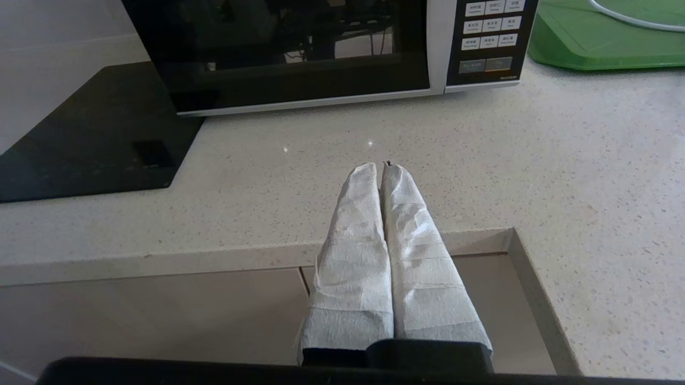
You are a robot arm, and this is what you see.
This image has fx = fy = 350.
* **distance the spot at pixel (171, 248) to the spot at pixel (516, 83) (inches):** 18.8
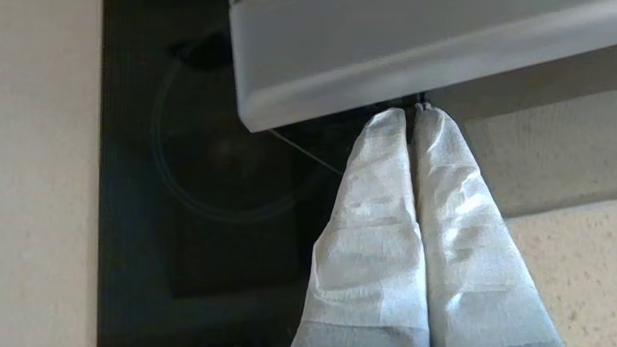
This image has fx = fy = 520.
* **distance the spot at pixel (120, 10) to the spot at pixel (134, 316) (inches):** 10.6
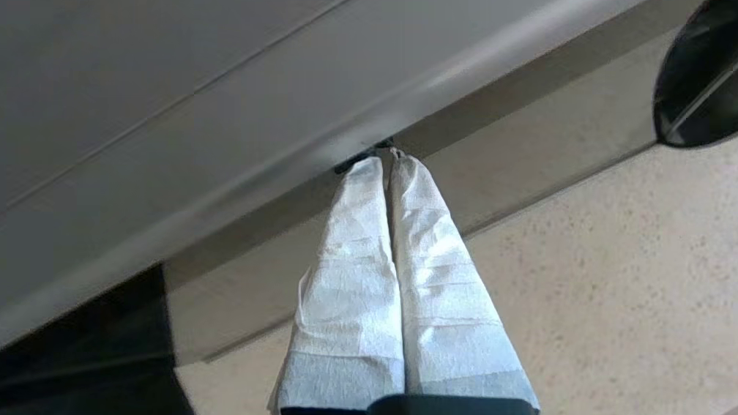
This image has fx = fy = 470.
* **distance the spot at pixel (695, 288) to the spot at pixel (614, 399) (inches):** 3.2
